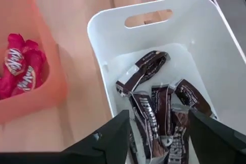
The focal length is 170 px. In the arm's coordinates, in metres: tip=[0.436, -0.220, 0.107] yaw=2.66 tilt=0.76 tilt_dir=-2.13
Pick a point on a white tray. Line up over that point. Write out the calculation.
White tray: at (235, 66)
Going straight down, the gripper lands at: (152, 134)
Offset right in the picture: about 0.083 m
Offset up in the picture: about 0.064 m
Picture right, in the arm's axes = (cos(yaw), sin(yaw)) = (cos(2.66), sin(2.66)) = (-0.886, 0.463)
Picture up, in the arm's axes = (-sin(yaw), cos(yaw)) = (-0.463, -0.886)
Move = offset right * picture right + offset up * picture up = 0.083 * (-0.886, 0.463) + 0.064 * (-0.463, -0.886) = (-0.103, -0.018) m
Goal = tip + move = (0.436, -0.220) + (-0.103, -0.018) = (0.333, -0.238) m
Distance to move = sqrt((-0.103)^2 + (-0.018)^2) = 0.105 m
Lined up before moving (within 0.02 m)? 0.105 >= 0.02, so no
